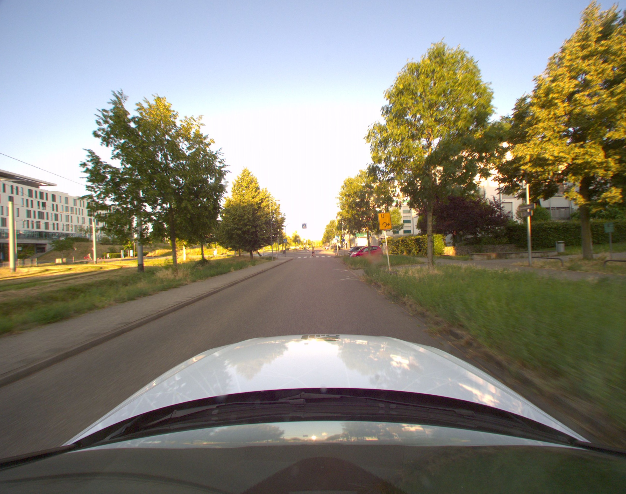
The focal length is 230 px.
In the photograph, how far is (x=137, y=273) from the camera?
591 inches

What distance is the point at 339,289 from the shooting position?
826cm

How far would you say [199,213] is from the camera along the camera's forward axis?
11366 millimetres

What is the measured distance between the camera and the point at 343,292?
302 inches

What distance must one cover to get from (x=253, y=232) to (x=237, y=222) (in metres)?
2.17

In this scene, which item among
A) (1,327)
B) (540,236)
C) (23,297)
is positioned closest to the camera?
(1,327)

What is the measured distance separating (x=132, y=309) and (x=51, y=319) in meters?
1.37

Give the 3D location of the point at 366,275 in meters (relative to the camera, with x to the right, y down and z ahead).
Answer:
(2.09, 1.27, 9.94)

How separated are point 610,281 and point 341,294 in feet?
21.5

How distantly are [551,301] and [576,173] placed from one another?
34.3 ft

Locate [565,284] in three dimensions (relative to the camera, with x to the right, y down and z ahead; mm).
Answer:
(5607, 861, 5305)

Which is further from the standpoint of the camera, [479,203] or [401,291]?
[479,203]

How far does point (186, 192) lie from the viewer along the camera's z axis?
34.7ft

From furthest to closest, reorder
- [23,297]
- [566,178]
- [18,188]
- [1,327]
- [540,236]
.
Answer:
[18,188], [540,236], [566,178], [23,297], [1,327]

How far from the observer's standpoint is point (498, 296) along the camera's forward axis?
14.0 ft

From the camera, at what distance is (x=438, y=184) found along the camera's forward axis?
978 cm

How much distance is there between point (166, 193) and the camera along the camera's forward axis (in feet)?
36.8

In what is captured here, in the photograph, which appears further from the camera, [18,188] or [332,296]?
[18,188]

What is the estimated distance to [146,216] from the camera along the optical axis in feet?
31.5

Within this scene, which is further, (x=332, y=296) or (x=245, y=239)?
(x=245, y=239)

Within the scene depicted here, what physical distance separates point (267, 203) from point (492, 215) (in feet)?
77.7

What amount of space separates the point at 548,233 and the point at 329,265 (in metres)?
20.2

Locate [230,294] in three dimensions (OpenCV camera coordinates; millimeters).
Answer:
(-3050, 1685, 8246)
